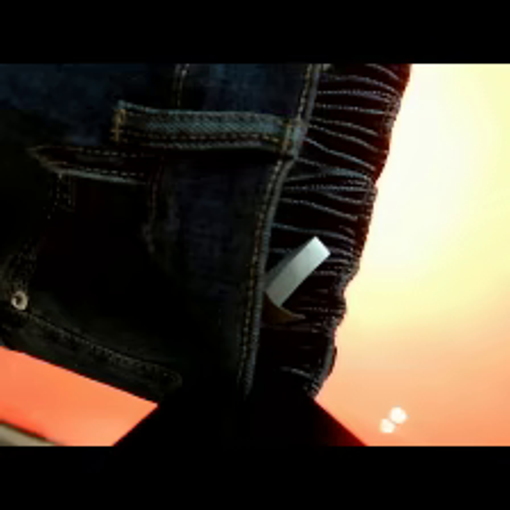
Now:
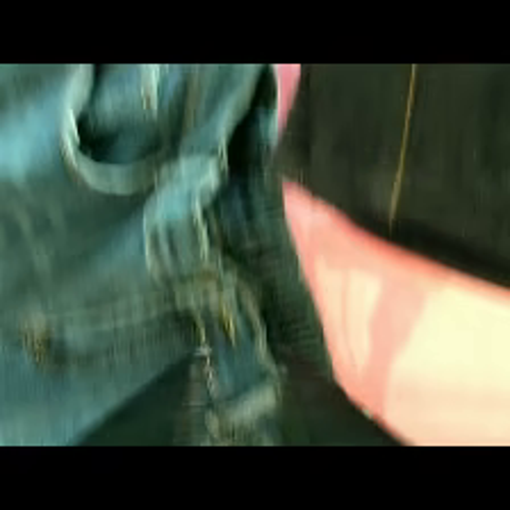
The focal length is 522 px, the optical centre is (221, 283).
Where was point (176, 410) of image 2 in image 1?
on the gripper
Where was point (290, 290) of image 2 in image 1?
out of view
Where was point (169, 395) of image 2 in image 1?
on the gripper
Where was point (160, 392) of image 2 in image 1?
on the gripper
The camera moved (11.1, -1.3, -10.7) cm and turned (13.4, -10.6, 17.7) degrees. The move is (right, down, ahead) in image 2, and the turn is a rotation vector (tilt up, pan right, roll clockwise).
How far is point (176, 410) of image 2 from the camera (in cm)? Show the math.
In image 1: it moves with the camera, so can't triangulate
Depth by eye ≈ 14.2 cm
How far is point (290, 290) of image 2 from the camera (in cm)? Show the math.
In image 1: out of view, so can't triangulate
Depth by eye ≈ 25.7 cm
